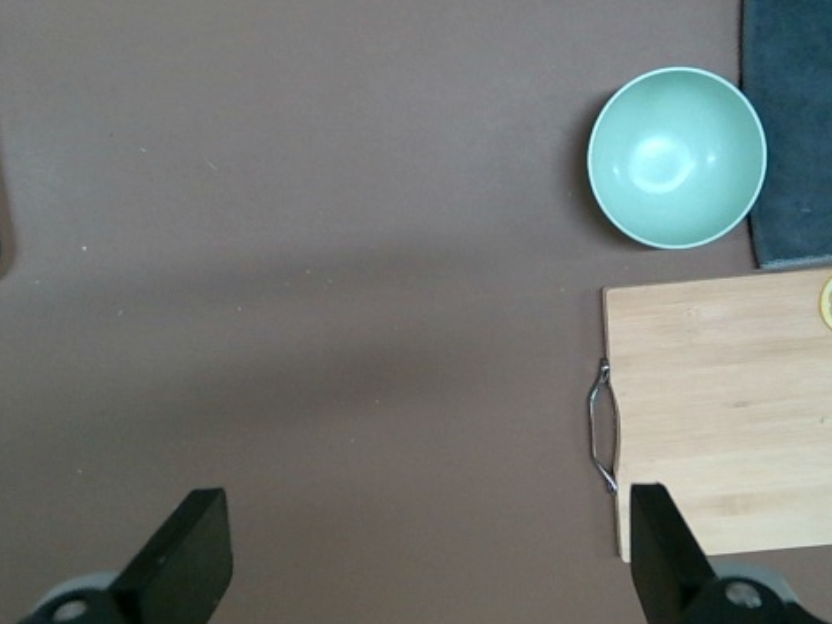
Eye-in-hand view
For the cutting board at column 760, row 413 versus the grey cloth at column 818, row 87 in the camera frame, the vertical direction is down.
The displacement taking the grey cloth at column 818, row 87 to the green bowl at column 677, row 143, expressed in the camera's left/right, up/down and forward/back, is 12 centimetres to the left, 5 centimetres down and 0 centimetres back.
